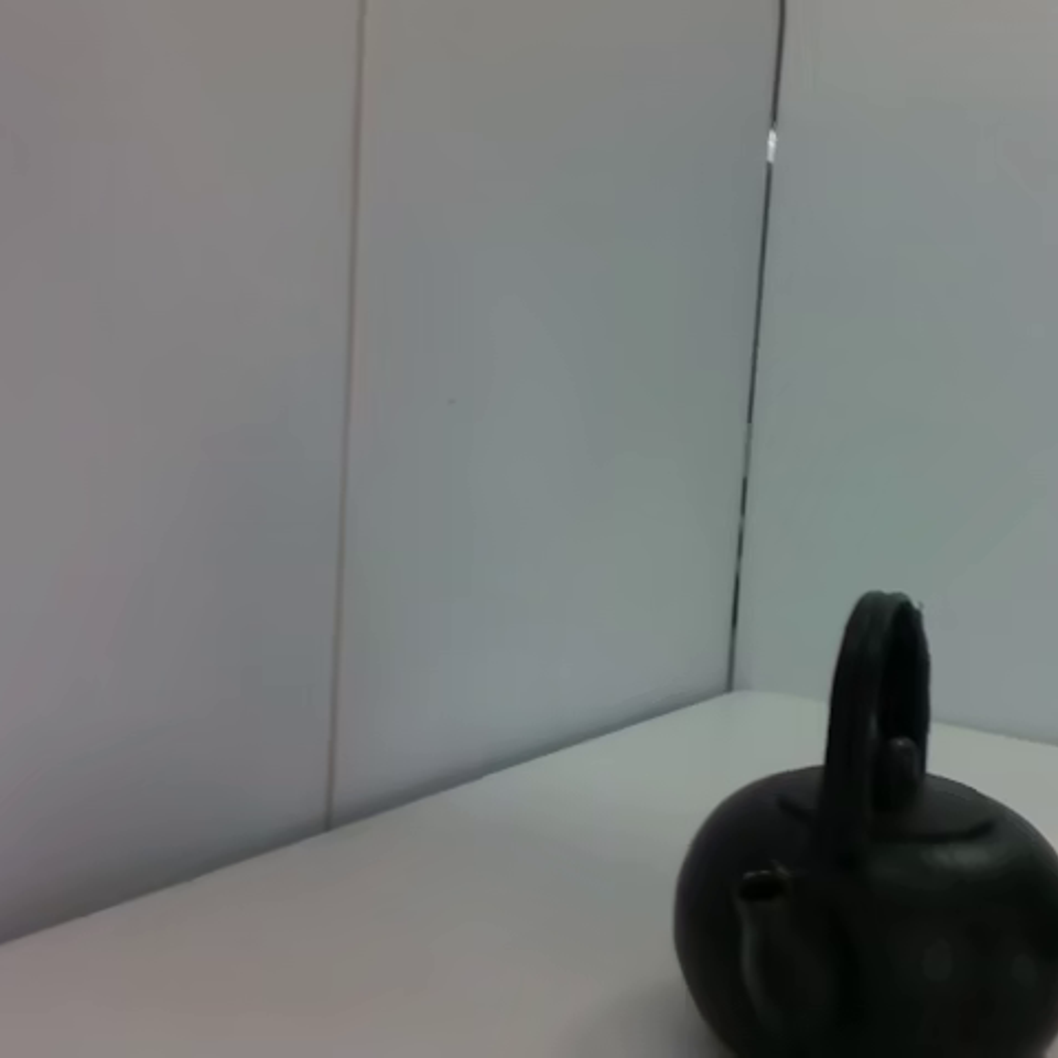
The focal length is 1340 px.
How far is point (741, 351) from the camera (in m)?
0.957
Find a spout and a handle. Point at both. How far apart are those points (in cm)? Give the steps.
Spout: pixel (787, 964), depth ≈ 37.1 cm
Handle: pixel (856, 783), depth ≈ 40.7 cm
Difference in the image plane ≈ 5.0 cm
Depth difference = 40.7 - 37.1 = 3.6 cm
Straight-line distance = √(difference in the image plane² + depth difference²) = √(5.0² + 3.6²) = 6.2 cm
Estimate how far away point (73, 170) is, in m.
0.512
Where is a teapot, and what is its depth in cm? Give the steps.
Location: (871, 909)
Edges: (704, 825), (1030, 825)
Size in the image = 1030 - 704 = 326 px
Physical size ≈ 10.6 cm
Distance = focal length · physical size / size in the image = 1340 · 10.6 / 326 = 43.6 cm
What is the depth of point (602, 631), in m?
0.855
